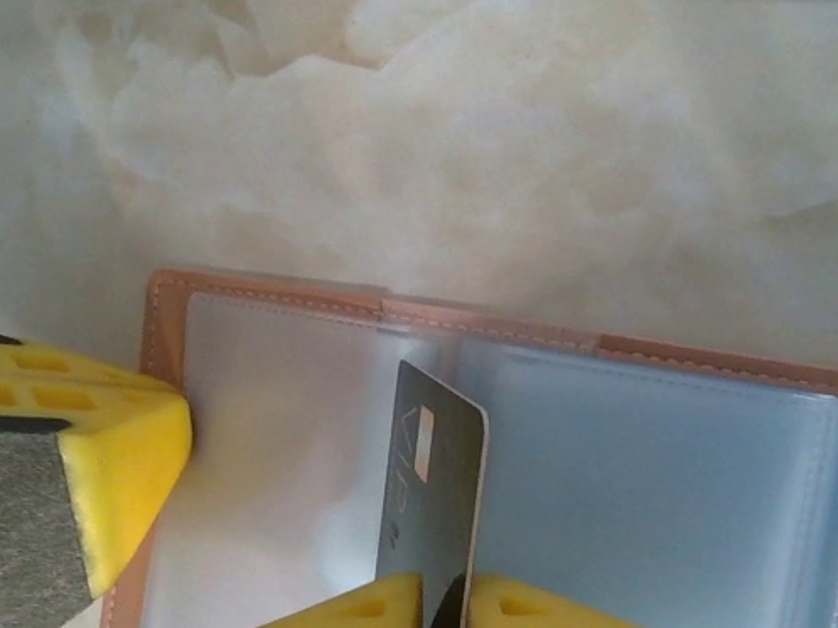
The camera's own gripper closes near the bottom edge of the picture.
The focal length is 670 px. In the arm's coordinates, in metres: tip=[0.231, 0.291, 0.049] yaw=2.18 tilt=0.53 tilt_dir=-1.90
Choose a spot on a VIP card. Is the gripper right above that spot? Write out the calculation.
VIP card: pixel (434, 475)
Spot straight below the gripper: (501, 536)
Offset right in the picture ≈ -0.004 m
Offset up in the picture ≈ 0.017 m
Picture right, in the arm's axes = (cos(yaw), sin(yaw)) = (cos(2.18), sin(2.18)) = (-0.572, 0.820)
Picture up, in the arm's axes = (-sin(yaw), cos(yaw)) = (-0.820, -0.572)
Move = offset right * picture right + offset up * picture up = -0.004 * (-0.572, 0.820) + 0.017 * (-0.820, -0.572) = (-0.012, -0.013) m
New position = tip + move = (0.231, 0.291) + (-0.012, -0.013) = (0.219, 0.278) m
Distance to move = sqrt((-0.012)^2 + (-0.013)^2) = 0.018 m
Lined up (within 0.02 m)? 0.018 < 0.02, so yes
